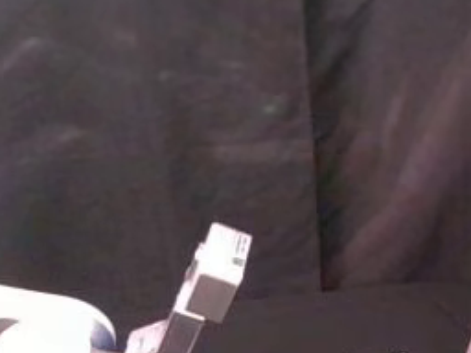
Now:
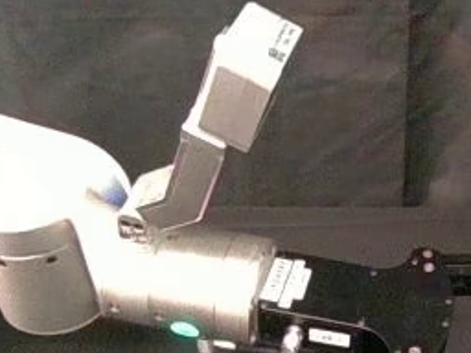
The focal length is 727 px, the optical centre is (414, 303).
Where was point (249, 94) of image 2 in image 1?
[223, 289]
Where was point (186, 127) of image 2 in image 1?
[176, 308]
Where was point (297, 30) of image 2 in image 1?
[249, 238]
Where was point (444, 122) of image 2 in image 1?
[350, 218]
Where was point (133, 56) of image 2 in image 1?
[78, 190]
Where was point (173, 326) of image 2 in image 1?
out of view
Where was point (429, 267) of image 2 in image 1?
out of view
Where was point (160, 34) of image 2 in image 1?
[101, 170]
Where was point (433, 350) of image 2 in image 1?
out of view
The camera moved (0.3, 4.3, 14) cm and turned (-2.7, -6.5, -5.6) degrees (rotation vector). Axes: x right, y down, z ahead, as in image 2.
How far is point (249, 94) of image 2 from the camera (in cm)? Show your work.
In image 1: (223, 289)
Lens distortion: small
With the camera's turn undone = (223, 289) rotated by (2.7, 6.5, 5.6) degrees = (312, 241)
Shift in y = 241 − 94 = 147 px
Pixels from centre = 241 − 303 = -62 px
Depth = (focal length × move down − pixels from centre × move ahead) ÷ shift = (727 × 4.3 − (-62) × 14) ÷ 147 = (3126.1 − (-868)) ÷ 147 = 3994.1 ÷ 147 = 27.2 cm
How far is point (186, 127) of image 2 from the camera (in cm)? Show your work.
In image 1: (176, 308)
Lens distortion: small
With the camera's turn undone = (176, 308) rotated by (2.7, 6.5, 5.6) degrees = (266, 255)
Shift in y = 255 − 127 = 128 px
Pixels from centre = 255 − 303 = -48 px
Depth = (focal length × move down − pixels from centre × move ahead) ÷ shift = (727 × 4.3 − (-48) × 14) ÷ 128 = (3126.1 − (-672)) ÷ 128 = 3798.1 ÷ 128 = 29.7 cm
